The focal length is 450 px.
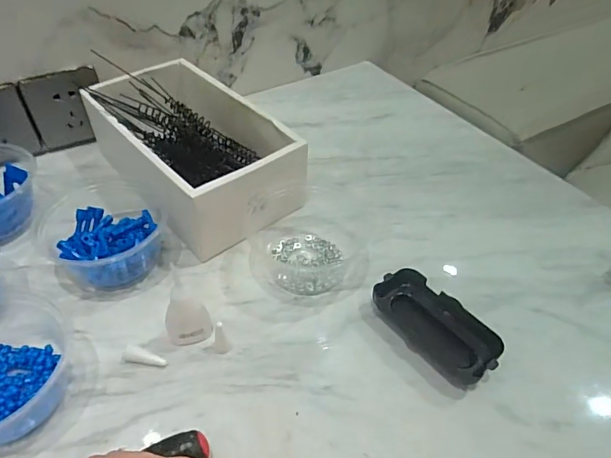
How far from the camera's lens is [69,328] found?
38.2 cm

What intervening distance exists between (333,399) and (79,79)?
451 mm

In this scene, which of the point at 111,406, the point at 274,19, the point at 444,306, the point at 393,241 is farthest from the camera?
the point at 274,19

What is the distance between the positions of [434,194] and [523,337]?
0.20 meters

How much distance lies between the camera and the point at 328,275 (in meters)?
0.43

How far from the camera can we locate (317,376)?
36.7 centimetres

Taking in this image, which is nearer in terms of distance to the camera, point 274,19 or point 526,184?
point 526,184

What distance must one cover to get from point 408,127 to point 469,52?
0.43m

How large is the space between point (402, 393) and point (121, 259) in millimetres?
263

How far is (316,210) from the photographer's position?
1.636ft

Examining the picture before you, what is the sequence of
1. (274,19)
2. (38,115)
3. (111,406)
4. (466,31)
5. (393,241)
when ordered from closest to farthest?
(111,406) → (393,241) → (38,115) → (274,19) → (466,31)

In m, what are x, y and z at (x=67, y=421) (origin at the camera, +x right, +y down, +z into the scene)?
(-0.178, 0.144, 0.333)

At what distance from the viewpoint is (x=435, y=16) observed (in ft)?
2.61

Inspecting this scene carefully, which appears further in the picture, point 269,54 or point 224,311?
point 269,54

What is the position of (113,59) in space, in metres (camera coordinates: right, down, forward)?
(-0.227, -0.201, 0.526)

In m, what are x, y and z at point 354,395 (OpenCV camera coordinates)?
(0.039, 0.132, 0.358)

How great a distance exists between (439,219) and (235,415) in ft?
0.96

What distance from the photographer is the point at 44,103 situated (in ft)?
1.68

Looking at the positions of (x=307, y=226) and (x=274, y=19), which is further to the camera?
(x=274, y=19)

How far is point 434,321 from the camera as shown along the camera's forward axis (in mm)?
397

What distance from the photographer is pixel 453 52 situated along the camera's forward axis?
34.85 inches

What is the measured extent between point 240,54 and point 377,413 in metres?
0.49

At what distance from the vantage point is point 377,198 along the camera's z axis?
1.670ft
